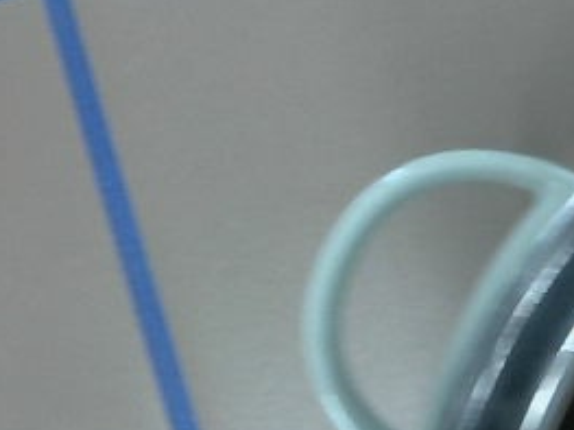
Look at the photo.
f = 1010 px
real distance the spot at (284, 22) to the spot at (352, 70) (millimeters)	28
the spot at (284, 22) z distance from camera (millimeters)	338
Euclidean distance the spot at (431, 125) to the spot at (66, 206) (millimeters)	130
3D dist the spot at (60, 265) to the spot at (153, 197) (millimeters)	42
